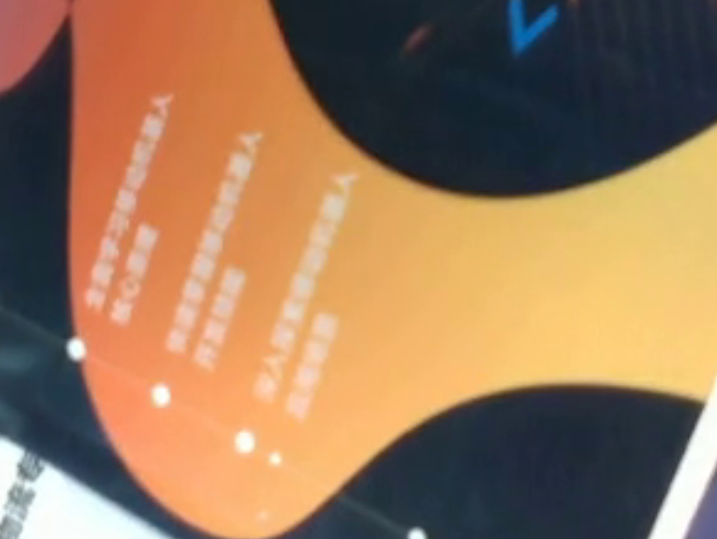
Q1. How far away does the dark cover at (438, 16) sit from the point where this was shot? I need it in inches.
A1. 8.3 inches.

Q2. what depth is the spot at pixel (441, 305) at
I need it in inches.
A2. 8.4 inches.

Q3. Need depth of the spot at pixel (255, 290) from the camera. I need it in inches.
A3. 8.9 inches.

